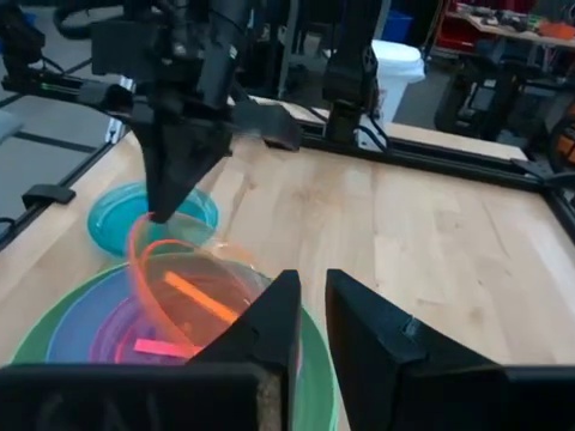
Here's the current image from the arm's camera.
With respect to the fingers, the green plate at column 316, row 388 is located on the right.
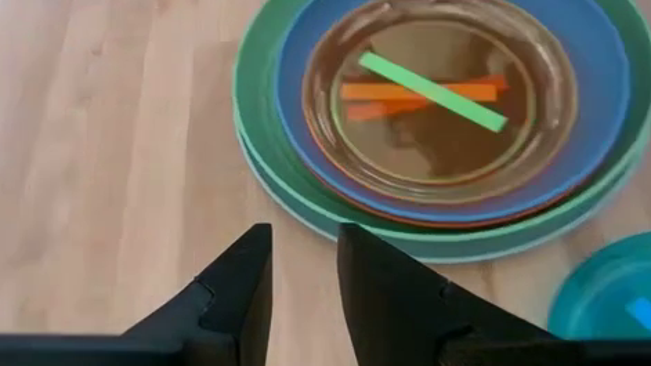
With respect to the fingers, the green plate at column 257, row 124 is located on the left.
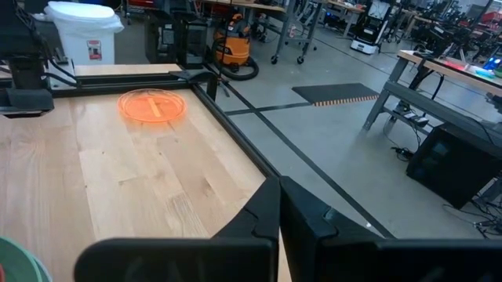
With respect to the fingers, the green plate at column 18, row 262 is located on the left.
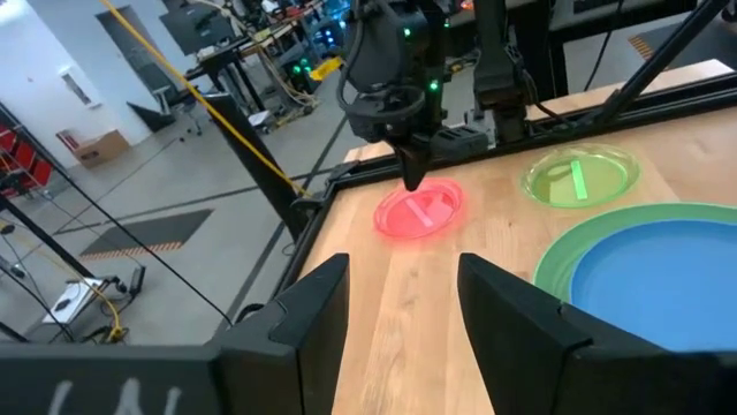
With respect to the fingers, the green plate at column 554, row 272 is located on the right.
